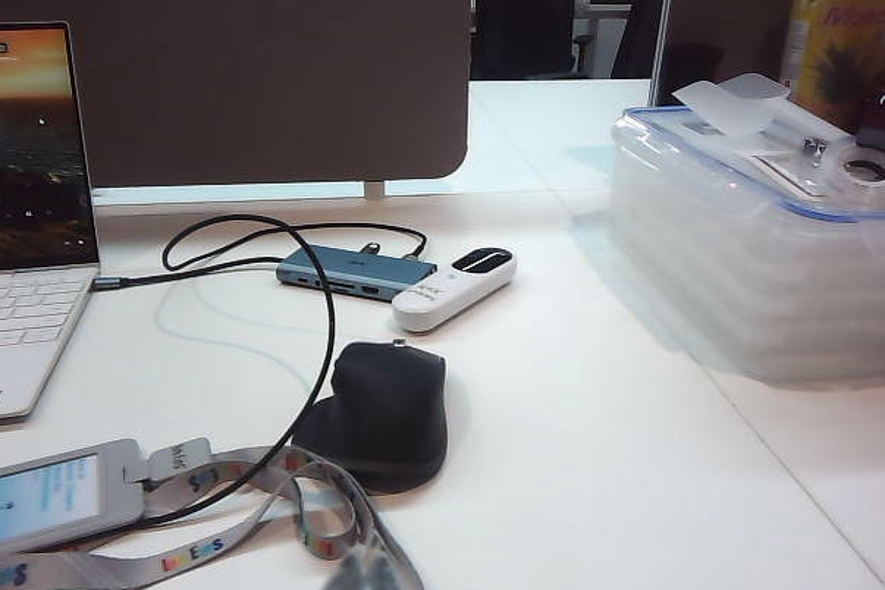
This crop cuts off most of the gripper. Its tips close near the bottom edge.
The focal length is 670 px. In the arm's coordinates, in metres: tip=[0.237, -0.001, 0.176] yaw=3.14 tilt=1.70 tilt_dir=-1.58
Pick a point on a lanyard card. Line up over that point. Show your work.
Lanyard card: pixel (34, 496)
Spot straight below the gripper: below the image
Gap right in the image ≈ -0.189 m
Gap up in the image ≈ 0.183 m
Image right, in the arm's axes = (cos(yaw), sin(yaw)) = (cos(3.14), sin(3.14)) = (-1.000, 0.002)
Image up, in the arm's axes = (-sin(yaw), cos(yaw)) = (-0.002, -1.000)
Move = gap right · image right + gap up · image up = -0.189 · (-1.000, 0.002) + 0.183 · (-0.002, -1.000) = (0.189, -0.183) m
New position = tip + move = (0.237, -0.001) + (0.189, -0.183) = (0.426, -0.184) m
Length of the move = √(0.189² + (-0.183)²) = 0.263 m
Lined up already (within 0.02 m)? 0.263 ≥ 0.02, so no
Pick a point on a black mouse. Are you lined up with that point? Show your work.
Black mouse: pixel (382, 410)
Spot straight below the gripper: below the image
Gap right in the image ≈ -0.022 m
Gap up in the image ≈ 0.216 m
Image right, in the arm's axes = (cos(yaw), sin(yaw)) = (cos(3.14), sin(3.14)) = (-1.000, 0.002)
Image up, in the arm's axes = (-sin(yaw), cos(yaw)) = (-0.002, -1.000)
Move = gap right · image right + gap up · image up = -0.022 · (-1.000, 0.002) + 0.216 · (-0.002, -1.000) = (0.022, -0.216) m
New position = tip + move = (0.237, -0.001) + (0.022, -0.216) = (0.259, -0.217) m
Length of the move = √(0.022² + (-0.216)²) = 0.217 m
Lined up (within 0.02 m)? 0.217 ≥ 0.02, so no
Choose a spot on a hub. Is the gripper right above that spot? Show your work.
Hub: pixel (354, 270)
Spot straight below the gripper: below the image
Gap right in the image ≈ -0.061 m
Gap up in the image ≈ 0.427 m
Image right, in the arm's axes = (cos(yaw), sin(yaw)) = (cos(3.14), sin(3.14)) = (-1.000, 0.002)
Image up, in the arm's axes = (-sin(yaw), cos(yaw)) = (-0.002, -1.000)
Move = gap right · image right + gap up · image up = -0.061 · (-1.000, 0.002) + 0.427 · (-0.002, -1.000) = (0.060, -0.427) m
New position = tip + move = (0.237, -0.001) + (0.060, -0.427) = (0.297, -0.428) m
Length of the move = √(0.060² + (-0.427)²) = 0.431 m
Lined up (within 0.02 m)? 0.431 ≥ 0.02, so no
